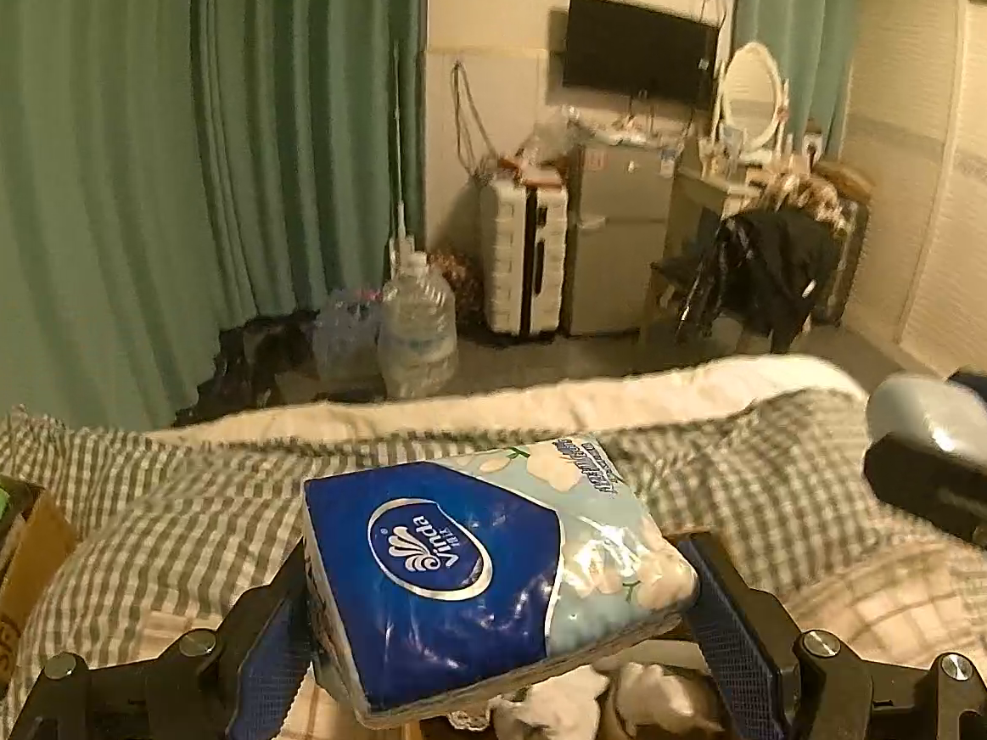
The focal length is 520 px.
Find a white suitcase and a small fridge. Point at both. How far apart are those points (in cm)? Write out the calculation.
White suitcase: pixel (520, 220), depth: about 175.9 cm
Small fridge: pixel (619, 186), depth: about 180.6 cm
Gap across the image: about 40.9 cm
Depth gap = 180.6 - 175.9 = 4.7 cm
Straight-line distance = sqrt(gap across the image^2 + depth gap^2) = sqrt(40.9^2 + 4.7^2) = 41.2 cm
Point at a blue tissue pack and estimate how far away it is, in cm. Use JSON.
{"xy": [464, 580], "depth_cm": 8.5}
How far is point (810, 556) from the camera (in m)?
0.376
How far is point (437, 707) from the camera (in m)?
0.079
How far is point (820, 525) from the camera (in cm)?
38.8
